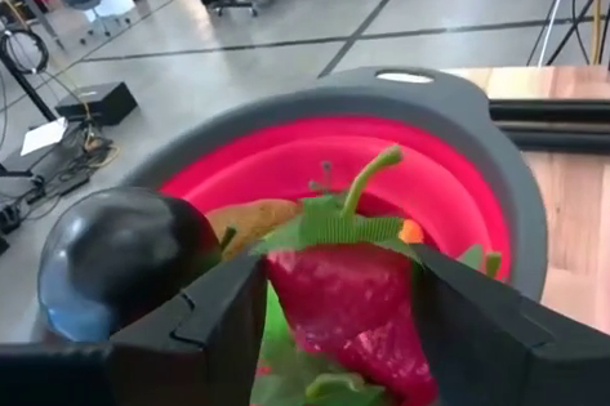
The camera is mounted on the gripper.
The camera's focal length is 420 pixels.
Input: How far are the gripper fingertips from the strawberry near (342, 298)? Tell me briefly.
Output: 0.7 inches.
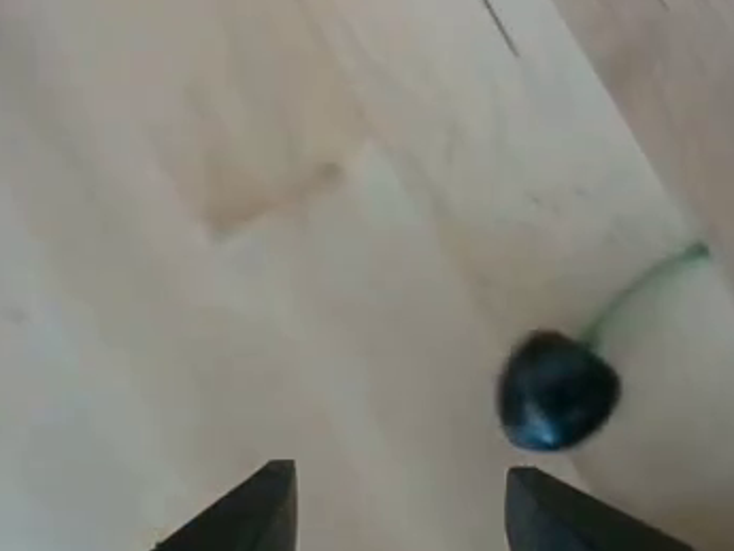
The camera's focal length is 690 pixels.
Input: How far are the gripper fingertips from the dark berry near (558, 392)? Tell me briefly.
Output: 1.7 inches.
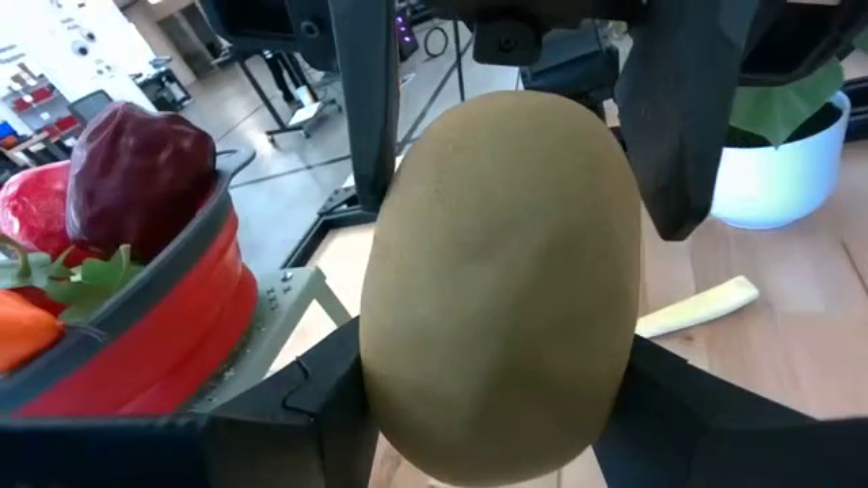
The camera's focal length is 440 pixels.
Input: How far are the gripper fingertips from the maroon fruit near (136, 171)? Tell me briefly.
Output: 7.9 inches.
